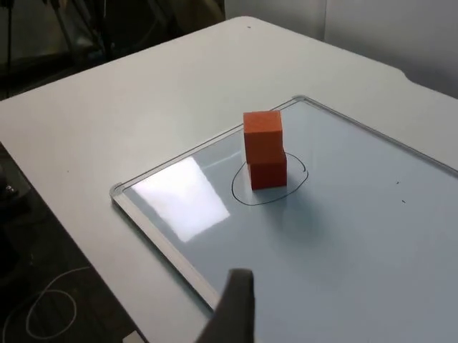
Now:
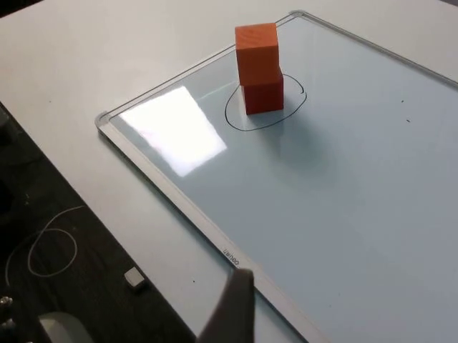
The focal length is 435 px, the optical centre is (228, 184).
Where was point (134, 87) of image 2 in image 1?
[148, 160]
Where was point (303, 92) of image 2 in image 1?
[305, 170]
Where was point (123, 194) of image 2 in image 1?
[132, 262]
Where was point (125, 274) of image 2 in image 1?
[124, 339]
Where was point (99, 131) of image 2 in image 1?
[113, 201]
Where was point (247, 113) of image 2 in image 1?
[253, 189]
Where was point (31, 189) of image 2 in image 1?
[36, 249]
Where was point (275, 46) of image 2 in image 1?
[280, 131]
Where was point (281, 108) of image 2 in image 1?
[284, 184]
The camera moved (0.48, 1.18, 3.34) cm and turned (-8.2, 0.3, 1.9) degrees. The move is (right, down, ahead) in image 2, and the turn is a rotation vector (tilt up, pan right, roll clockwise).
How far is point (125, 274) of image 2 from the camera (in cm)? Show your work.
Same point in image 1: (124, 339)
Lens distortion: small
Corrected for the turn = (124, 339) rotated by (8.2, -0.3, -1.9) degrees = (130, 275)
Shift in x = 130 − 125 = 5 px, too small to triangulate
Depth by eye ≈ 123.1 cm
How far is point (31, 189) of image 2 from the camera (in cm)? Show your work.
Same point in image 1: (36, 249)
Lens distortion: small
Corrected for the turn = (36, 249) rotated by (8.2, -0.3, -1.9) degrees = (37, 193)
Shift in x = 37 − 31 = 6 px, too small to triangulate
Depth by eye ≈ 151.5 cm
